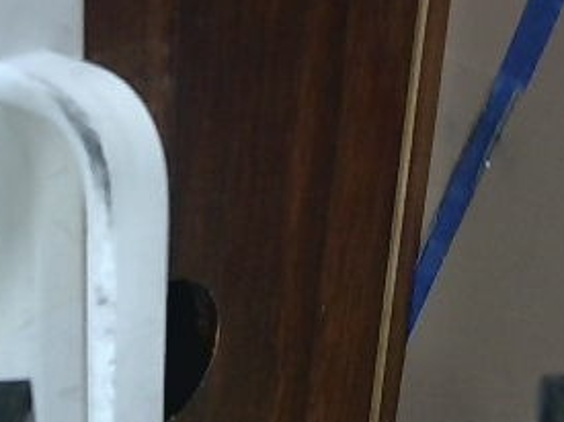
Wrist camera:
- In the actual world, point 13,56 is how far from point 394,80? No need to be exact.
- Estimated: 137 mm.
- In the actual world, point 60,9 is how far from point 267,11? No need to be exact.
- Estimated: 67 mm.
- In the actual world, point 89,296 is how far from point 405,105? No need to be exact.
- Estimated: 147 mm.
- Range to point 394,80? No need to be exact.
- Somewhere near 274 mm.
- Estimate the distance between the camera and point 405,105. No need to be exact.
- The camera is 281 mm from point 405,105.
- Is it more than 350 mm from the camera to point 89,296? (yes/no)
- no
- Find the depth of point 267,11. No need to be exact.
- Roughly 223 mm.
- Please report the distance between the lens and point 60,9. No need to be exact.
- Point 60,9 sits about 168 mm away.
